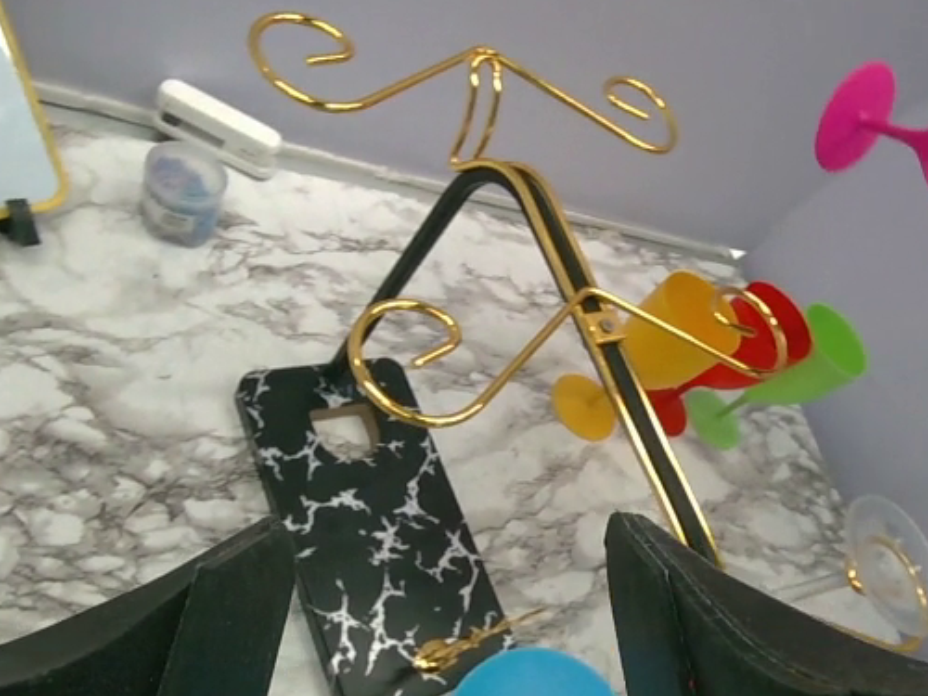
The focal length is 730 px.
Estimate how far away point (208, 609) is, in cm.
10.1
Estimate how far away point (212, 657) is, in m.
0.103
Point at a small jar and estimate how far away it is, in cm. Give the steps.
Position in the image: (186, 179)
Edge pixels: (171, 240), (192, 146)
Apparent size = sqrt((192 - 171)^2 + (240 - 146)^2) = 96 px
True size ≈ 7.5 cm
Distance = focal length * true size / apparent size = 730 * 7.5 / 96 = 57.0 cm
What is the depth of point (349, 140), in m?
0.707
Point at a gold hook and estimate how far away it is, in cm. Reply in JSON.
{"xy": [479, 56], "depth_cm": 36.8}
